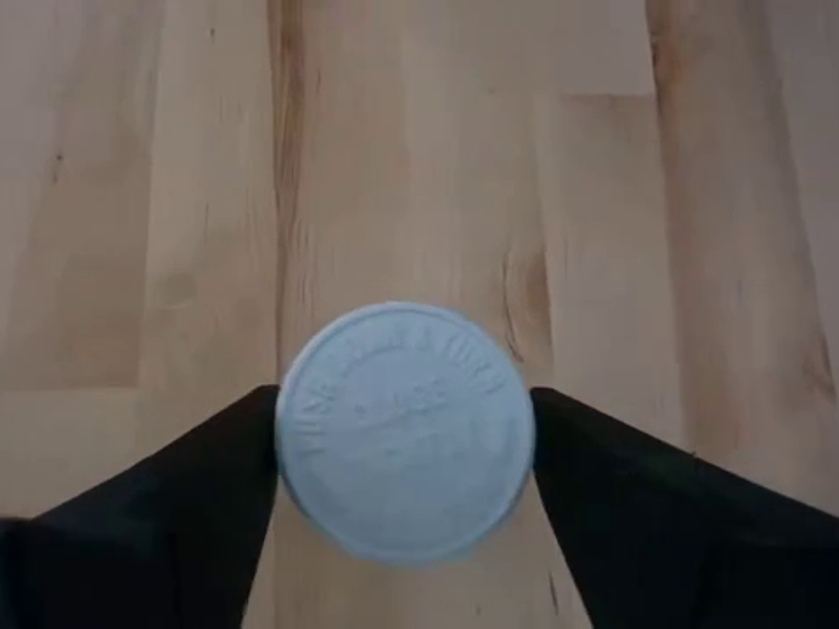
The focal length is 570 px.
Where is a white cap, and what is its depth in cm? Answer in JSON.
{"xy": [402, 404], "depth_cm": 9.7}
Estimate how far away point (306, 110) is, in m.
0.21
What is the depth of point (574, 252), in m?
0.20
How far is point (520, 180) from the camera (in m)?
0.20
